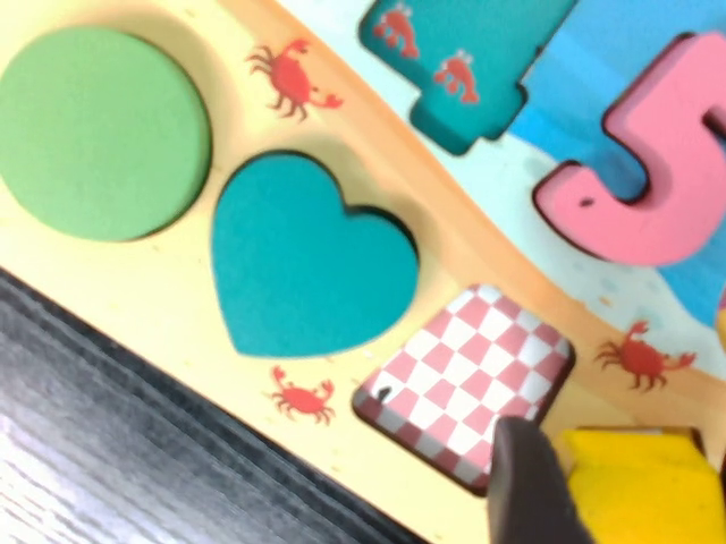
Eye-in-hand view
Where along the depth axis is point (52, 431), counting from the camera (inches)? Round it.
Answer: Roughly 6 in from the viewpoint.
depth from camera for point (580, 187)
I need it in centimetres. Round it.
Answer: The camera is 11 cm from point (580, 187).
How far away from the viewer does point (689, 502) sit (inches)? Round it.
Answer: Somewhere near 4 in.
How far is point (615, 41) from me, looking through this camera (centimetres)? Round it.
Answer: It's roughly 11 cm from the lens.
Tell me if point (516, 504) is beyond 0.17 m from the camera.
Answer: Nope
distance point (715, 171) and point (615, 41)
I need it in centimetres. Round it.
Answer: I get 3 cm.
